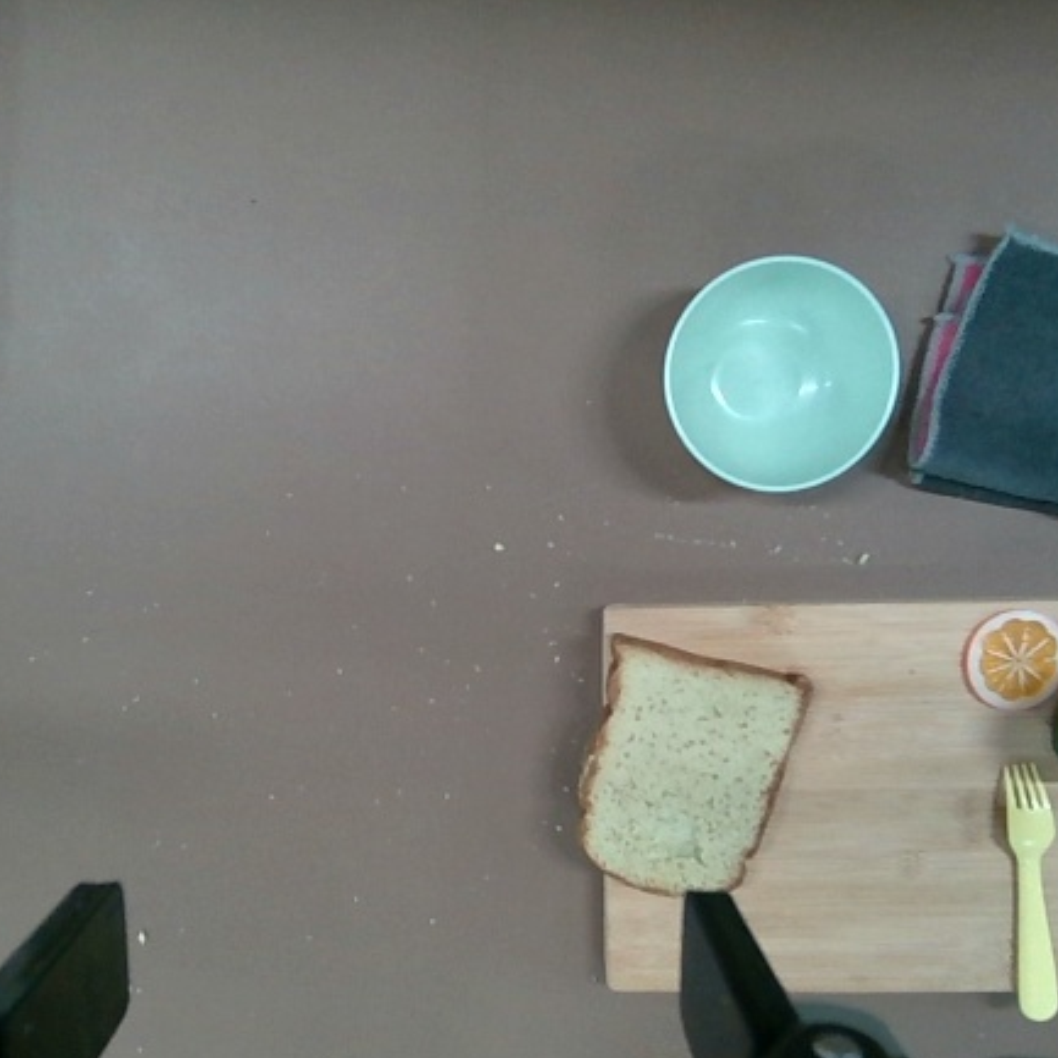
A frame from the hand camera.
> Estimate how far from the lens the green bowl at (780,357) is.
about 51.8 centimeters
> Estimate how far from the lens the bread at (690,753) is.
about 53.2 centimeters
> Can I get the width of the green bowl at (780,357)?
about 11.7 centimeters
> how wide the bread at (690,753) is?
about 10.7 centimeters
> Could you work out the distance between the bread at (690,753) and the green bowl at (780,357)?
about 22.5 centimeters
